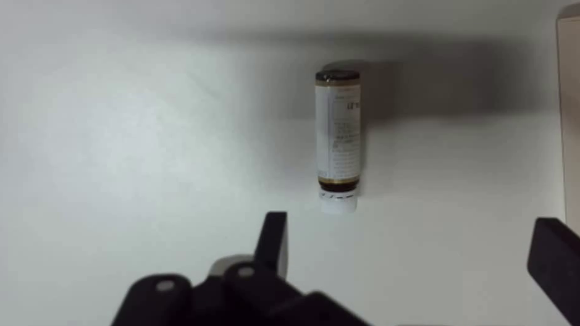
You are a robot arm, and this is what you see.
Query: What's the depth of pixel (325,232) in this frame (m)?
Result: Approx. 0.275 m.
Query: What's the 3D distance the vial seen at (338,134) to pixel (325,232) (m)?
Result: Approx. 0.068 m.
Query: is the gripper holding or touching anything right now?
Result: No, the gripper is open and isn't holding or touching anything.
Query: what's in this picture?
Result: A small dark bottle with a white label and white cap lies on a pale surface in front of an open black gripper.
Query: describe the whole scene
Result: A small brown bottle with a printed white label lies on a plain white surface, its white cap pointing toward the bottom of the image. Black gripper parts show along the bottom and at the lower right. Part of a pale beige object is visible at the right edge, and a soft shadow falls across the upper part of the surface.
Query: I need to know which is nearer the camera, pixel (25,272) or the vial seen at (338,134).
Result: The vial seen at (338,134).
